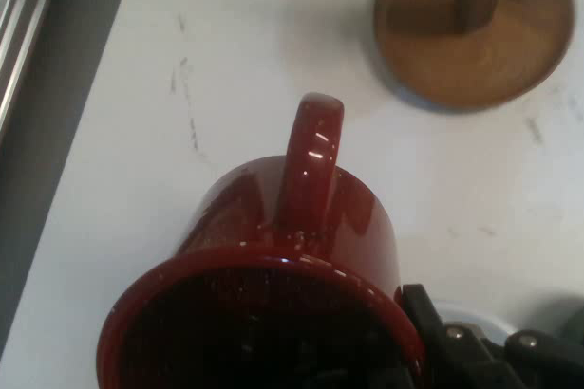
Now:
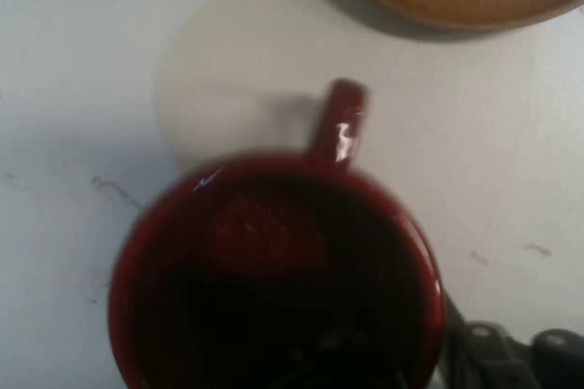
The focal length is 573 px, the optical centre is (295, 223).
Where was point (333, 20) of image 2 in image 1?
[393, 94]
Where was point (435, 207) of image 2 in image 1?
[438, 201]
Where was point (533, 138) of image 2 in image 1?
[498, 168]
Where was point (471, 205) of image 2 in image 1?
[459, 202]
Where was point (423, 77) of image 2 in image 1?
[438, 128]
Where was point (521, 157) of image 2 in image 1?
[490, 178]
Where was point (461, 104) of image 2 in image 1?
[459, 145]
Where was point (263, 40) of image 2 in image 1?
[354, 100]
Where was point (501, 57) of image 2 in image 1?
[483, 123]
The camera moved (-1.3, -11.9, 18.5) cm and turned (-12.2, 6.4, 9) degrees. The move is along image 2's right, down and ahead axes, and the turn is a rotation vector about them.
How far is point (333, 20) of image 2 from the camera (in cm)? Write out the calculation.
Match in image 1: (393, 94)
Lens distortion: small
With the camera's turn undone = (393, 94) rotated by (12.2, -6.4, -9) degrees = (300, -50)
Shift in y = -50 − 20 = -70 px
Pixels from centre = -50 − 223 = -273 px
Depth = (focal length × move down − pixels from centre × move ahead) / shift = (573 × (-11.9) − (-273) × 18.5) / (-70) = (-6818.7 − (-5050.5)) / (-70) = -1768.2 / (-70) = 25.3 cm
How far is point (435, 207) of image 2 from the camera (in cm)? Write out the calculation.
Match in image 1: (438, 201)
Lens distortion: small
With the camera's turn undone = (438, 201) rotated by (12.2, -6.4, -9) degrees = (360, 60)
Shift in y = 60 − 207 = -147 px
Pixels from centre = 60 − 223 = -163 px
Depth = (focal length × move down − pixels from centre × move ahead) / shift = (573 × (-11.9) − (-163) × 18.5) / (-147) = (-6818.7 − (-3015.5)) / (-147) = -3803.2 / (-147) = 25.9 cm
